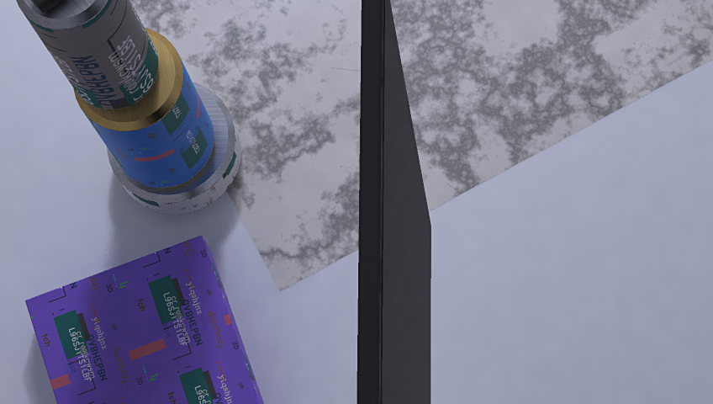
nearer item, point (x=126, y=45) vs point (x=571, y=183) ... Point (x=126, y=45)
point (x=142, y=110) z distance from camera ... 110.0 cm
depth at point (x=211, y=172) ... 121.4 cm
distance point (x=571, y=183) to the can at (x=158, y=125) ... 28.5 cm
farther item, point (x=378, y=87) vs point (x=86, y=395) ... Point (x=86, y=395)
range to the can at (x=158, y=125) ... 110.8 cm
